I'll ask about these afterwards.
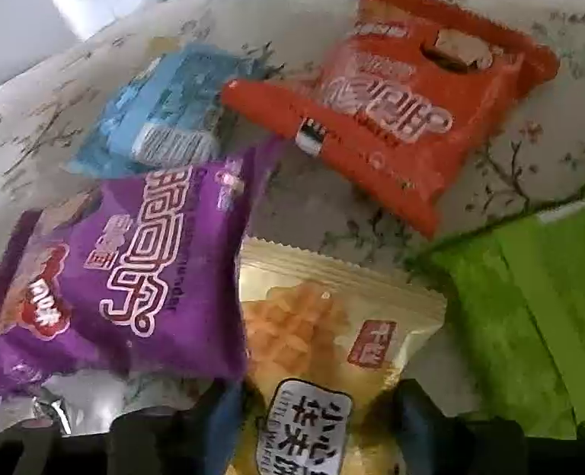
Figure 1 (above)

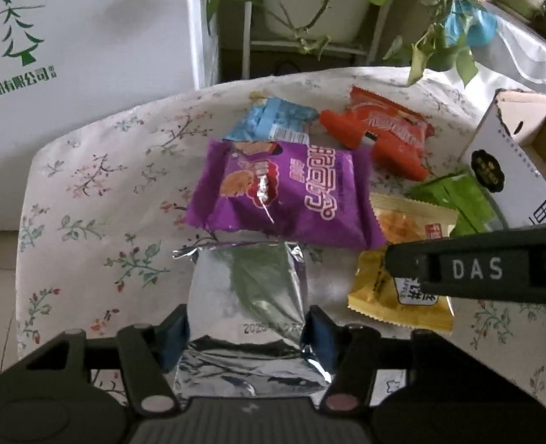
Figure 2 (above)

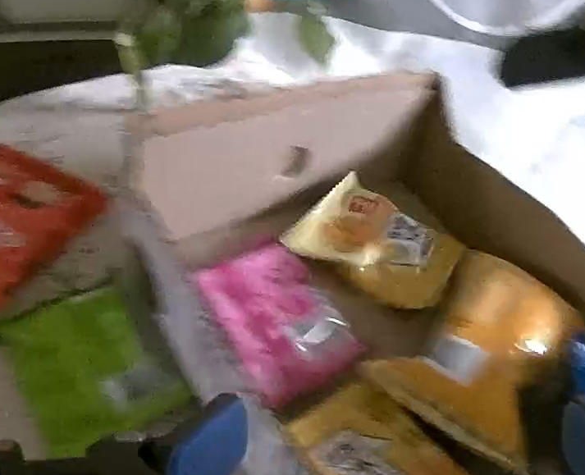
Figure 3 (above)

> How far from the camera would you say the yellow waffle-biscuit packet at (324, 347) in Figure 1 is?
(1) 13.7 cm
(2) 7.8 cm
(1)
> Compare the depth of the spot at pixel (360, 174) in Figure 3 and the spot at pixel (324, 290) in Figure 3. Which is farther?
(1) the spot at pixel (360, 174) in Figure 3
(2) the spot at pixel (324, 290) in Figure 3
(1)
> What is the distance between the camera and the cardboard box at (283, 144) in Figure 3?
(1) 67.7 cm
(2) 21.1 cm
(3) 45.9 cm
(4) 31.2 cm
(4)
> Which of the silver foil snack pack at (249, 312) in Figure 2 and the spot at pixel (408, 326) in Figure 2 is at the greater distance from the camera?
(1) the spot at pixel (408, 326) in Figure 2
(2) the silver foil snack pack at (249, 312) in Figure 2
(1)
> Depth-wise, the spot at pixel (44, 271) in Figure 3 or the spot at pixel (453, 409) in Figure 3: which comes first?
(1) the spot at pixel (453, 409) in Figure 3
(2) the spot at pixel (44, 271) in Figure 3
(1)
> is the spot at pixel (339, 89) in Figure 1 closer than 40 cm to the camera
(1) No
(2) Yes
(2)
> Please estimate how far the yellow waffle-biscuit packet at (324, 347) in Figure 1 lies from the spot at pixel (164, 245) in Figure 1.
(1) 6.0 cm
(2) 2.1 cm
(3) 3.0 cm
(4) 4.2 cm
(1)
